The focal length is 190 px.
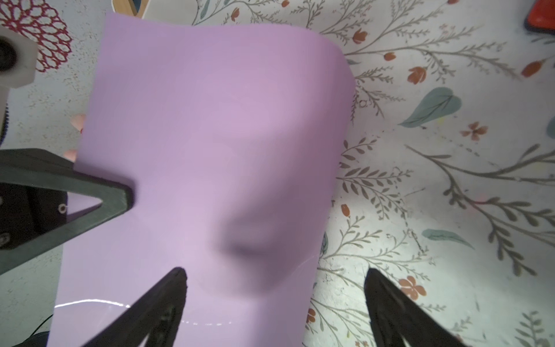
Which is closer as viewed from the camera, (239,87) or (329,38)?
(239,87)

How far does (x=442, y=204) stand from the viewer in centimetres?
12.6

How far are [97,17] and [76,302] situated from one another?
2.239ft

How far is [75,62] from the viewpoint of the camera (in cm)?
49.2

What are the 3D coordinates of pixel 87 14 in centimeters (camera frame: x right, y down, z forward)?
(-48.4, -37.3, 49.7)

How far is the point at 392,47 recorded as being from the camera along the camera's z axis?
0.486 ft

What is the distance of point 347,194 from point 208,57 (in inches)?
5.38

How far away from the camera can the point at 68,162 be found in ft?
0.442

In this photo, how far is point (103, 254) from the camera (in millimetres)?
132

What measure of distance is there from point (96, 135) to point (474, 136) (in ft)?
0.783

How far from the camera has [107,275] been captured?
0.439ft

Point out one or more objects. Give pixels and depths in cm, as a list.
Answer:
- lilac paper (210, 134): 12.0 cm

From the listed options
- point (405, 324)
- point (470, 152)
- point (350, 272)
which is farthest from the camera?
point (350, 272)

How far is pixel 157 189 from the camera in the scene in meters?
0.126

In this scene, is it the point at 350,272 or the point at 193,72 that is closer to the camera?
the point at 193,72

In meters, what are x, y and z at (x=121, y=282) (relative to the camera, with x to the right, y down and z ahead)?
(-0.107, 0.073, 0.134)

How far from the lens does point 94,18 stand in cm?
50.7

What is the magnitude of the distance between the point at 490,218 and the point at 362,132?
0.293ft
